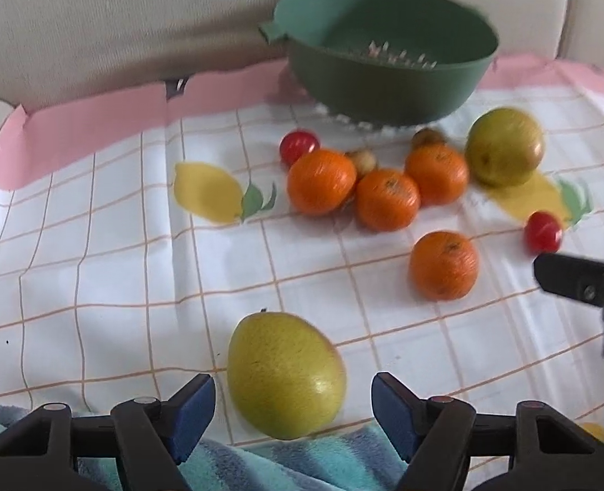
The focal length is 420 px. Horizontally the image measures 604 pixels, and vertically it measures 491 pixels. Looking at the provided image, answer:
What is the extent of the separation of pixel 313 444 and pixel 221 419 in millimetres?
54

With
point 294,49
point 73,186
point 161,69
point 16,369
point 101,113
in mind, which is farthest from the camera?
point 161,69

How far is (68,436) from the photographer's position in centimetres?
7.2

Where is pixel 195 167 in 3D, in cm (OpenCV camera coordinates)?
(-8.2, -6.2, 31.5)

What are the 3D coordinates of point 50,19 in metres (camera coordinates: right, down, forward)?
(-0.269, -0.254, 0.342)

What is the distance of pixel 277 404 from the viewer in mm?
184

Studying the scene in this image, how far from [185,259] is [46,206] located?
15.9 cm

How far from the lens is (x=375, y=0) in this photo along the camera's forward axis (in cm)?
38.5

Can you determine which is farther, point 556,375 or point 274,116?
point 274,116

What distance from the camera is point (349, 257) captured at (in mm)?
279

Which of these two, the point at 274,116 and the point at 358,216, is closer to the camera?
the point at 358,216

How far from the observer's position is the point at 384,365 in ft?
0.801

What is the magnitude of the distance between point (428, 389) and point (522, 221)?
15.6 centimetres

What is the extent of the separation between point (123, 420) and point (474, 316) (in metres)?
0.234

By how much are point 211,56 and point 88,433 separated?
424mm

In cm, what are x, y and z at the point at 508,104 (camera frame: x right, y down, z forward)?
(21.3, -15.1, 37.7)

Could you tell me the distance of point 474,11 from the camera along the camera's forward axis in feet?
1.097

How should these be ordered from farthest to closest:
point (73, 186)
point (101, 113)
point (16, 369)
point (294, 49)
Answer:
1. point (101, 113)
2. point (73, 186)
3. point (294, 49)
4. point (16, 369)

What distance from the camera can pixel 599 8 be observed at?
0.443 meters

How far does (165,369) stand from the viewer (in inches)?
8.99

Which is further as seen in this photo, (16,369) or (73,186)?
(73,186)

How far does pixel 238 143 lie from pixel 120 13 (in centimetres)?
21.9

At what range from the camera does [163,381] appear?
225mm
